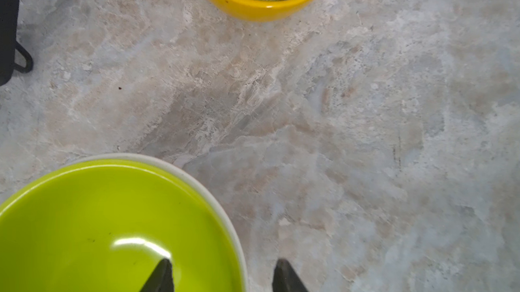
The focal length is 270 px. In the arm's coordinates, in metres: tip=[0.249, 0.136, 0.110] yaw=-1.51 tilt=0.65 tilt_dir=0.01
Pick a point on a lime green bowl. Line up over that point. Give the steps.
Lime green bowl: pixel (57, 262)
Where the gripper would land: (226, 257)
Error right in the picture ≈ -0.083 m
Error up in the picture ≈ -0.008 m
Picture right, in the arm's axes = (cos(yaw), sin(yaw)) = (cos(-1.51), sin(-1.51)) = (0.061, -0.998)
Picture up, in the arm's axes = (-sin(yaw), cos(yaw)) = (0.998, 0.061)
Move = error right * picture right + error up * picture up = -0.083 * (0.061, -0.998) + (-0.008) * (0.998, 0.061) = (-0.013, 0.082) m
Target = tip + move = (0.249, 0.136) + (-0.013, 0.082) = (0.236, 0.218) m
Distance to move = sqrt((-0.013)^2 + 0.082^2) = 0.083 m
Already lined up (within 0.02 m)? 0.083 >= 0.02, so no
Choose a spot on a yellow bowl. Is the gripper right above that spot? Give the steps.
Yellow bowl: pixel (247, 9)
Where the gripper would land: (226, 257)
Error right in the picture ≈ 0.013 m
Error up in the picture ≈ 0.126 m
Picture right, in the arm's axes = (cos(yaw), sin(yaw)) = (cos(-1.51), sin(-1.51)) = (0.061, -0.998)
Picture up, in the arm's axes = (-sin(yaw), cos(yaw)) = (0.998, 0.061)
Move = error right * picture right + error up * picture up = 0.013 * (0.061, -0.998) + 0.126 * (0.998, 0.061) = (0.127, -0.005) m
Target = tip + move = (0.249, 0.136) + (0.127, -0.005) = (0.376, 0.131) m
Distance to move = sqrt(0.127^2 + (-0.005)^2) = 0.127 m
Lined up (within 0.02 m)? 0.127 >= 0.02, so no
